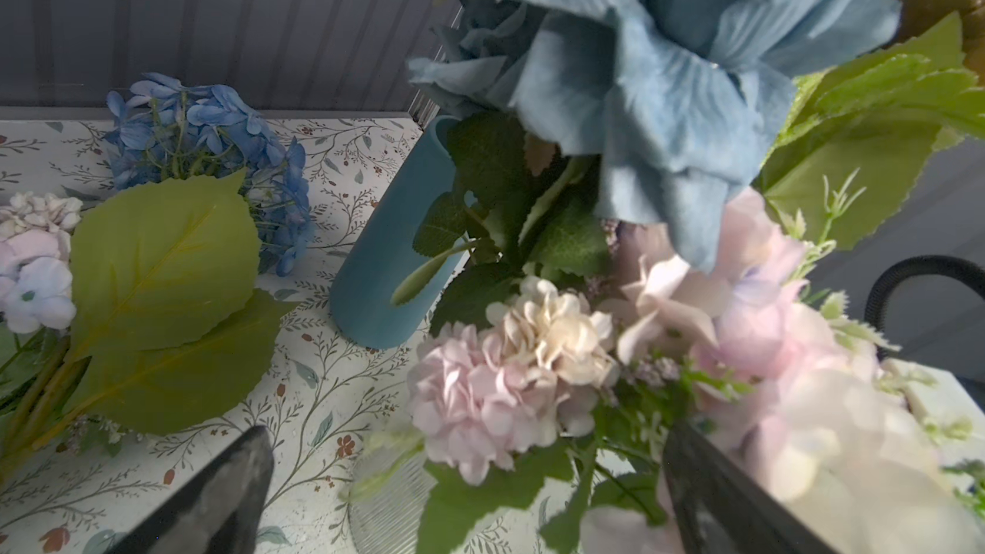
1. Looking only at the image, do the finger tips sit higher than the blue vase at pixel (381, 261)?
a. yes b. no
b
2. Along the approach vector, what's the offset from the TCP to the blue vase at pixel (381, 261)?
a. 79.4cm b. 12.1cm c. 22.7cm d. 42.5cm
c
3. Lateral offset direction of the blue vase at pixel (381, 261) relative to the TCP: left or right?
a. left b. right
a
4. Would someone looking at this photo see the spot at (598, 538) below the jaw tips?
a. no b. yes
b
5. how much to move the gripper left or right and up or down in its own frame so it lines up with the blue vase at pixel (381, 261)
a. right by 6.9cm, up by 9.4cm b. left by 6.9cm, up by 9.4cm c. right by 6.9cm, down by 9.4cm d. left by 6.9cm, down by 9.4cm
d
